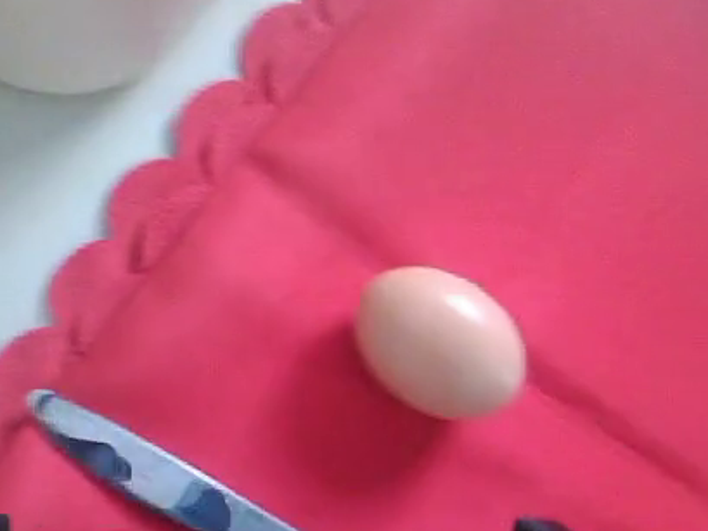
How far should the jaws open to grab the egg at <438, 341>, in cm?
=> about 5.4 centimetres
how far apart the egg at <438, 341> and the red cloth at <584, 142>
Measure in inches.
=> about 4.6 inches
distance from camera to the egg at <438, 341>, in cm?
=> about 25.1 centimetres
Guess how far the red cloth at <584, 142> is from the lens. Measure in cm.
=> about 31.2 centimetres
